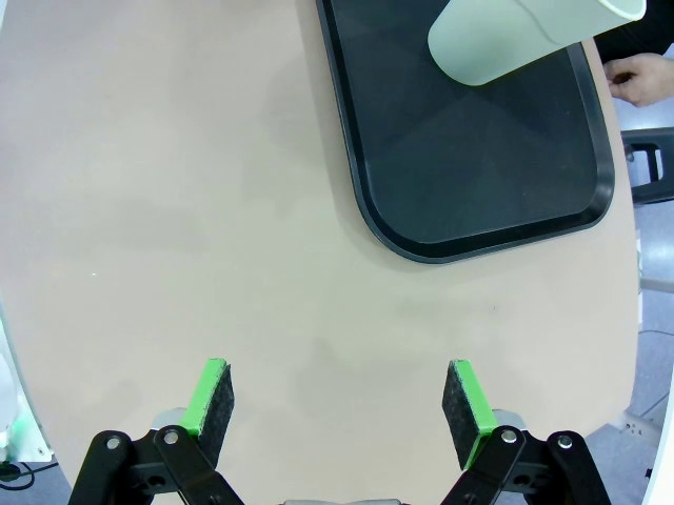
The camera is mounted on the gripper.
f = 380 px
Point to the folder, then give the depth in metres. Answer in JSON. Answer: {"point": null, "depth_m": null}
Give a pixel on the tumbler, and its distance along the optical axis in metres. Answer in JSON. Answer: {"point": [516, 36], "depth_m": 0.179}
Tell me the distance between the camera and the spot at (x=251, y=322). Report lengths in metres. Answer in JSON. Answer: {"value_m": 0.260}
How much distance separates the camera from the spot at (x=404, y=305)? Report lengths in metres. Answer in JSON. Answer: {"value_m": 0.281}
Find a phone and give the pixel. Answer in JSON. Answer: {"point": null}
